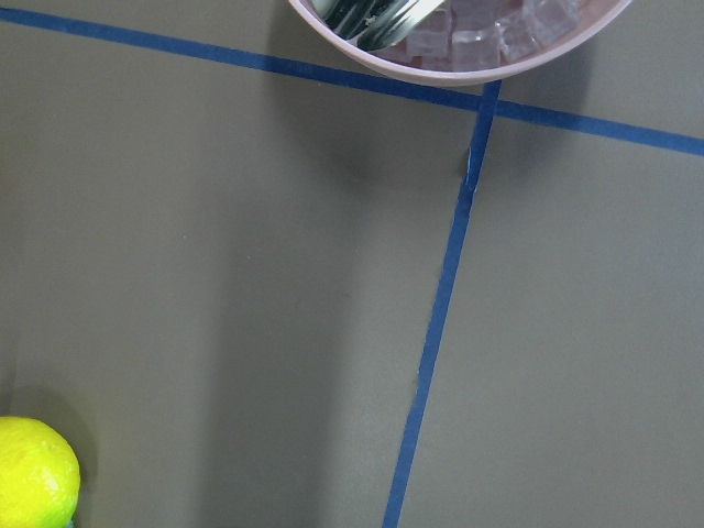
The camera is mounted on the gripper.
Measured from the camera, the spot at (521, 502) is 33.8 cm away.
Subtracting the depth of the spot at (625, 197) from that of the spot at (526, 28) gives -4.8 cm.
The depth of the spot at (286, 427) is 35.0 cm.
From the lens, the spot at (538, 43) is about 27.2 cm away.
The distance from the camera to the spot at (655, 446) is 32.8 cm.
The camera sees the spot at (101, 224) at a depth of 35.4 cm.
